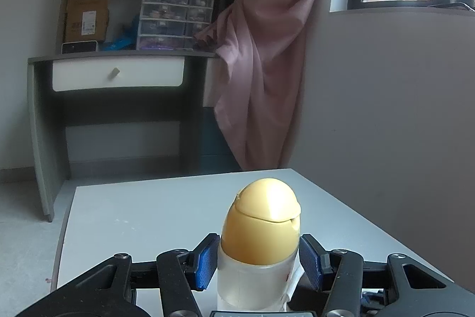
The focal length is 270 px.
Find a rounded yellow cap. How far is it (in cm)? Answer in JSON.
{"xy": [261, 227], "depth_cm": 11.6}
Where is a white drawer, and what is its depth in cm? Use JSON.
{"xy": [96, 72], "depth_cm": 89.0}
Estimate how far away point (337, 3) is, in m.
0.97
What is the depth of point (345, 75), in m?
0.96
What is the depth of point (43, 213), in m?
1.06
